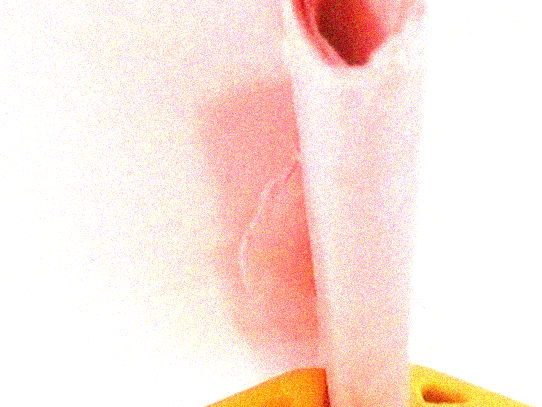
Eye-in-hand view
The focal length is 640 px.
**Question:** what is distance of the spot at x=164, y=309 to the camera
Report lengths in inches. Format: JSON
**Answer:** {"answer_in": 4.5}

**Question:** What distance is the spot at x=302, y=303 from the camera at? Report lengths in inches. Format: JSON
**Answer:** {"answer_in": 4.5}

